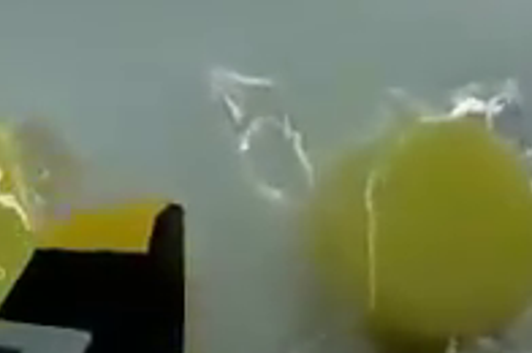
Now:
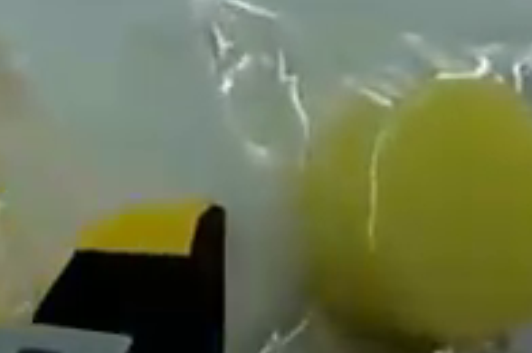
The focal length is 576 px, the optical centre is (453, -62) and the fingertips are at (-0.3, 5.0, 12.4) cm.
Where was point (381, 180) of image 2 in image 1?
[377, 211]
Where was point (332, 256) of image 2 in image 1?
[340, 278]
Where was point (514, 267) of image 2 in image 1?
[496, 274]
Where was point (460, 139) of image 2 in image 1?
[440, 174]
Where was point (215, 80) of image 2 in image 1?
[234, 141]
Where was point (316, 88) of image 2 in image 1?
[317, 141]
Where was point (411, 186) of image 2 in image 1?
[402, 215]
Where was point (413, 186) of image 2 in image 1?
[404, 215]
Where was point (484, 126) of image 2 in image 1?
[461, 160]
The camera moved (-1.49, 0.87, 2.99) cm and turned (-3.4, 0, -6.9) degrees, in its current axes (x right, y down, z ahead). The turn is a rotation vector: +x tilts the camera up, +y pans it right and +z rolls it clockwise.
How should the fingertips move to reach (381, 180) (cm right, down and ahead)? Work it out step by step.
Same point in image 1: (377, 211)
Lens distortion: too large to triangulate
Depth by eye: about 12.9 cm
Right of the camera: about -1.7 cm
Down from the camera: about 5.8 cm
From the fingertips = (right, down, depth) - fingertips = (-1.7, 5.8, 12.9) - (-0.3, 5.0, 12.4) = (-1.4, 0.8, 0.5) cm
Between the fingers? yes
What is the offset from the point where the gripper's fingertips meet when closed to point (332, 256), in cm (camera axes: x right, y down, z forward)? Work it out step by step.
Same point in image 1: (340, 278)
Lens distortion: too large to triangulate
Depth by eye: about 13.3 cm
Right of the camera: about -3.2 cm
Down from the camera: about 8.4 cm
From the fingertips = (right, down, depth) - fingertips = (-3.2, 8.4, 13.3) - (-0.3, 5.0, 12.4) = (-2.9, 3.4, 0.9) cm
Between the fingers? no
